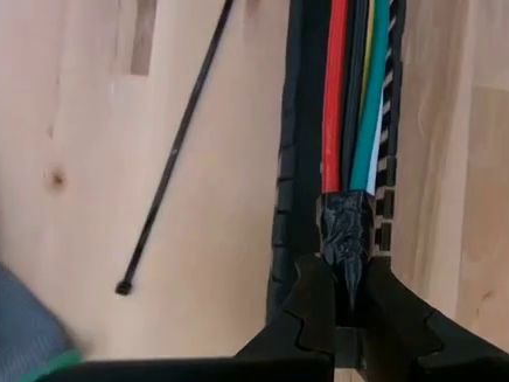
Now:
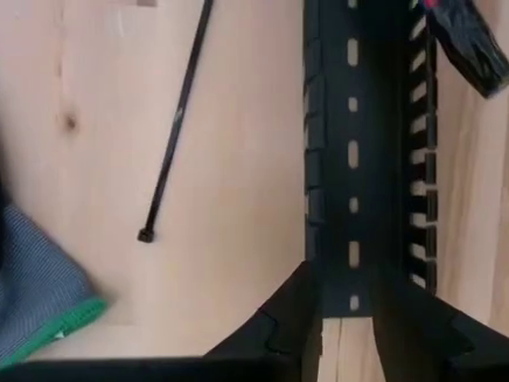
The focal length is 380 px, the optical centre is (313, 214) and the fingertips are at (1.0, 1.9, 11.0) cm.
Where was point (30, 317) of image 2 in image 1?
[2, 370]
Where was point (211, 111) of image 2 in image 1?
[196, 173]
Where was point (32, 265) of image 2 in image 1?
[7, 318]
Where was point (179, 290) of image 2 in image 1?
[154, 341]
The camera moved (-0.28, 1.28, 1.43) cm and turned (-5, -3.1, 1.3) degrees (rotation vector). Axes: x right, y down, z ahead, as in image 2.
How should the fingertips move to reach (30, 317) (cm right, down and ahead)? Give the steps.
Same point in image 1: (2, 370)
Lens distortion: small
With the camera's turn undone = (2, 370) rotated by (5, 3.1, -1.3) degrees = (47, 333)
Shift in x = 47 - 30 = 17 px
Pixels from centre = 47 - 313 = -266 px
Depth = (focal length · move right - pixels from centre · move ahead) / shift = (380 · (-0.28) - (-266) · 1.43) / 17 = (-106.4 - (-380.38)) / 17 = 273.98 / 17 = 16.1 cm
Right of the camera ≈ -12.2 cm
Down from the camera ≈ 4.4 cm
Offset = (right, down, depth) - fingertips = (-12.2, 4.4, 16.1) - (1.0, 1.9, 11.0) = (-13.2, 2.5, 5.1) cm
Would closing now pinch that exact spot? no
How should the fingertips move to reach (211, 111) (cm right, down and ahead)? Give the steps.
Same point in image 1: (196, 173)
Lens distortion: small
With the camera's turn undone = (196, 173) rotated by (5, 3.1, -1.3) degrees = (216, 142)
Shift in y = 142 - 111 = 31 px
Pixels from centre = 142 - 214 = -72 px
Depth = (focal length · move down - pixels from centre · move ahead) / shift = (380 · 1.28 - (-72) · 1.43) / 31 = (486.4 - (-102.96)) / 31 = 589.36 / 31 = 19.0 cm
Right of the camera = (x - centre x) · depth / focal length = (211 - 313) · 19.0 / 380 = -5.1 cm
Down from the camera = (y - centre y) · depth / focal length = (111 - 214) · 19.0 / 380 = -5.2 cm
Offset = (right, down, depth) - fingertips = (-5.1, -5.2, 19.0) - (1.0, 1.9, 11.0) = (-6.1, -7.1, 8.0) cm
Would closing now pinch that exact spot? no
